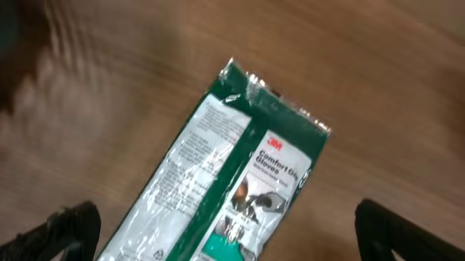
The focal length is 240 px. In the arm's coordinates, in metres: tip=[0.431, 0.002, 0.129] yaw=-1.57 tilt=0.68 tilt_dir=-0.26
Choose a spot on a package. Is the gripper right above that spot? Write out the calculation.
Package: at (212, 205)
Going straight down, the gripper lands at: (203, 193)
Error right in the picture ≈ 0.009 m
Error up in the picture ≈ -0.011 m
Picture right, in the arm's axes = (cos(yaw), sin(yaw)) = (cos(-1.57), sin(-1.57)) = (0.001, -1.000)
Picture up, in the arm's axes = (-sin(yaw), cos(yaw)) = (1.000, 0.001)
Move = error right × picture right + error up × picture up = 0.009 × (0.001, -1.000) + (-0.011) × (1.000, 0.001) = (-0.011, -0.009) m
Target = tip + move = (0.431, 0.002) + (-0.011, -0.009) = (0.420, -0.007) m
Distance to move = √((-0.011)² + (-0.009)²) = 0.014 m
Lined up (within 0.02 m)? 0.014 < 0.02, so yes
